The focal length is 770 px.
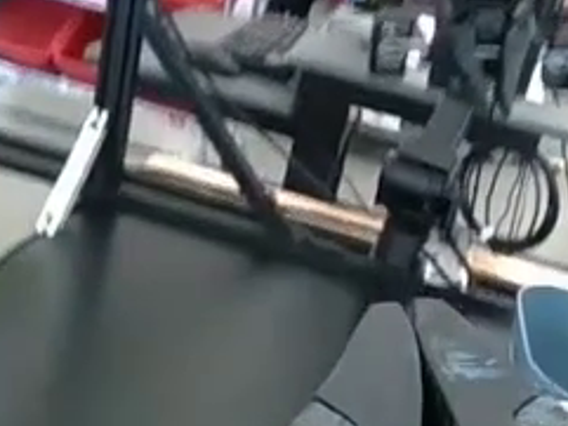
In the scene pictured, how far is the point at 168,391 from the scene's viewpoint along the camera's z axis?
2.076 ft

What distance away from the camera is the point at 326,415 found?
2.81 inches

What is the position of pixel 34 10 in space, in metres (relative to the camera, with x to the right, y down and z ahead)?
(-1.046, -0.852, 3.237)

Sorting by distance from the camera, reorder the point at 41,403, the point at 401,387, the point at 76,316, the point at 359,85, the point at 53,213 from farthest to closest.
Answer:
the point at 359,85 → the point at 53,213 → the point at 76,316 → the point at 41,403 → the point at 401,387

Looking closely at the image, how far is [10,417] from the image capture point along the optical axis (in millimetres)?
569

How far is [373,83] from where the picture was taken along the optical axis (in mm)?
1195

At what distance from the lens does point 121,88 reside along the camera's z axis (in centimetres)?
87.6

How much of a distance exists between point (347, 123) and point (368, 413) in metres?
1.187

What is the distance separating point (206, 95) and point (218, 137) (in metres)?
0.051

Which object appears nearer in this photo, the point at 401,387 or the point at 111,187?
the point at 401,387

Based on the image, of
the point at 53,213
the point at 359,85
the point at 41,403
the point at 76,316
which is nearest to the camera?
the point at 41,403

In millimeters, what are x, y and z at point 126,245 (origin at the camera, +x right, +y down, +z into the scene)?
(-172, 36, 846)

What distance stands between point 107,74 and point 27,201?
2120mm

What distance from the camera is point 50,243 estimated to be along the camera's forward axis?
814 mm

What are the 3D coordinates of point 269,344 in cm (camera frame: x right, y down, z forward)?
(-1.3, 12.6, 73.2)

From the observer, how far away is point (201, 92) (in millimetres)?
885

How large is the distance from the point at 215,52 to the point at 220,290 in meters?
0.681

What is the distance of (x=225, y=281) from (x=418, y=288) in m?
0.235

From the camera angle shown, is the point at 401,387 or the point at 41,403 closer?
the point at 401,387

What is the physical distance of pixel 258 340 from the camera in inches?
28.83

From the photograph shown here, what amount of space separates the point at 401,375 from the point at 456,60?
21.90 inches

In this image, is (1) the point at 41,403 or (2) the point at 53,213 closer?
(1) the point at 41,403

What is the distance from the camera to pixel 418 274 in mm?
906
